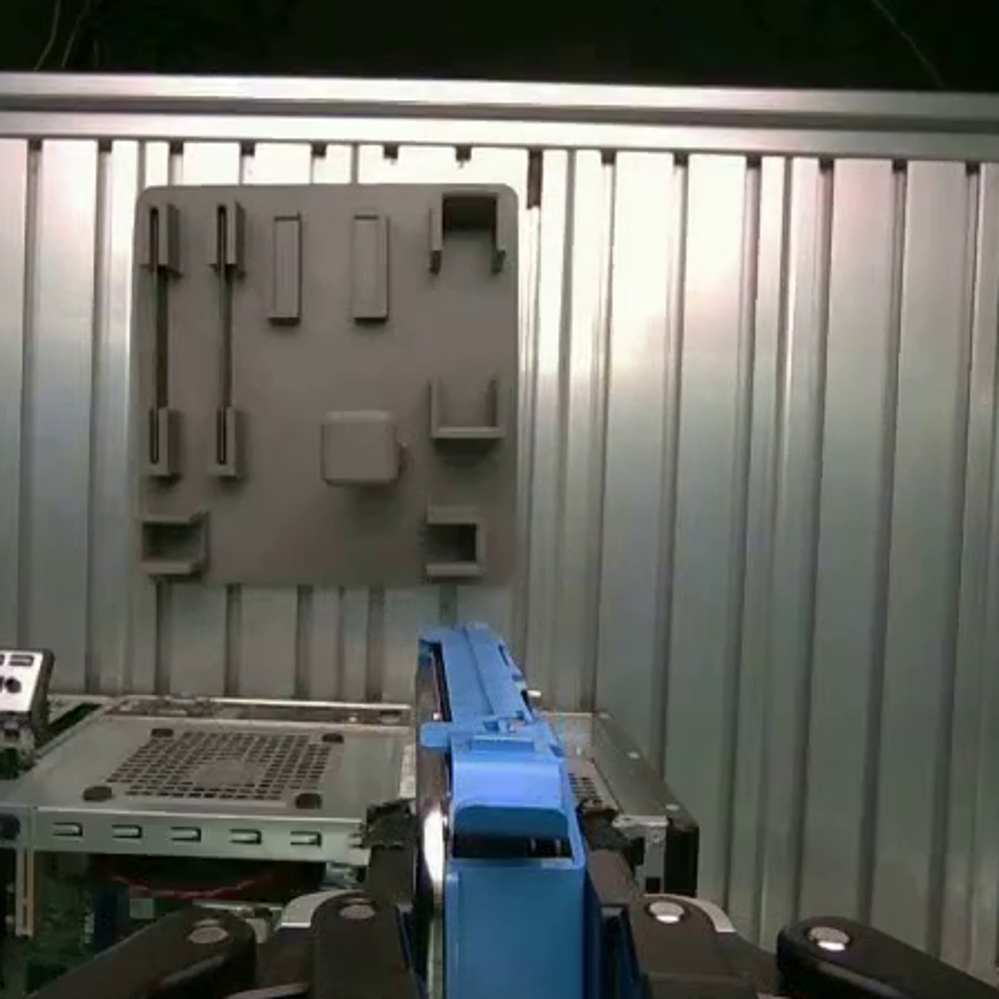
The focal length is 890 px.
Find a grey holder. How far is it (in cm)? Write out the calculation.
Location: (322, 338)
Opposite edges: (326, 186), (326, 584)
Size in pixels = 584 − 186 = 398 px
Physical size ≈ 21.6 cm
Depth = focal length × physical size ÷ size in pixels = 890 × 21.6 ÷ 398 = 48.3 cm
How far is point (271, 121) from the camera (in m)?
0.488
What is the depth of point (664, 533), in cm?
49.0
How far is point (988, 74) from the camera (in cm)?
127.8
